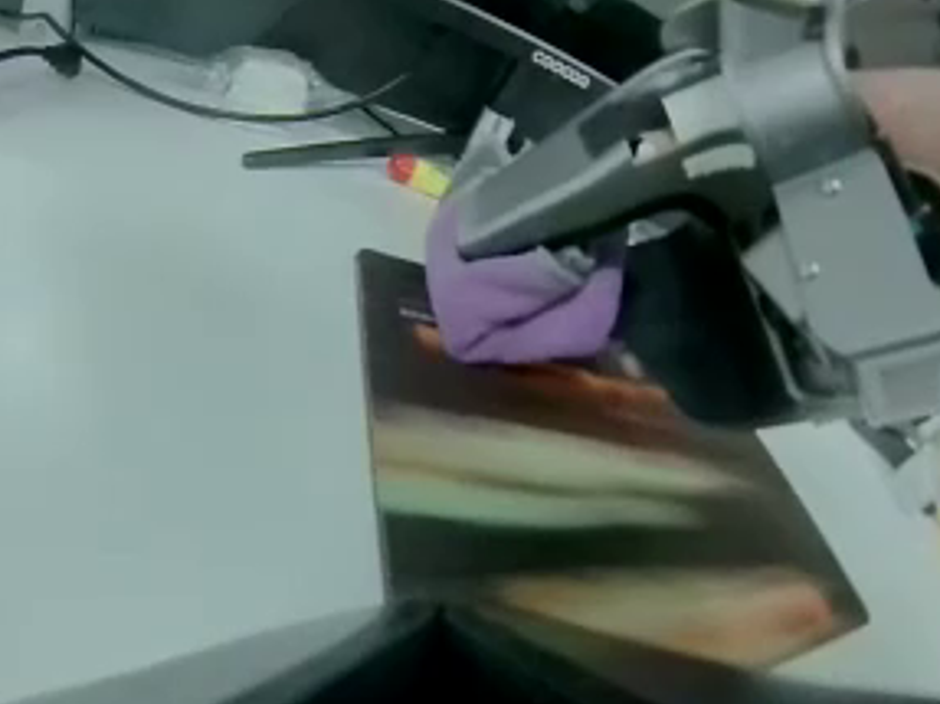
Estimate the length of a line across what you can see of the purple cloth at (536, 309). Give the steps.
Physical size ≈ 7.7 cm
Edges: (425, 270), (611, 336)
Apparent size = √((611 - 425)² + (336 - 270)²) = 197 px
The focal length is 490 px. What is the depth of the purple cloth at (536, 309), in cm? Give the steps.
Depth = focal length × physical size / apparent size = 490 × 7.7 / 197 = 19.2 cm
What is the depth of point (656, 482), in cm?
18.6
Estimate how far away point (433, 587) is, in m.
0.118
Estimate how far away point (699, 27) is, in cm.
11.5
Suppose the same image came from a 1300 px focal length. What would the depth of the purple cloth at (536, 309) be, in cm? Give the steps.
Depth = focal length × physical size / apparent size = 1300 × 7.7 / 197 = 50.8 cm
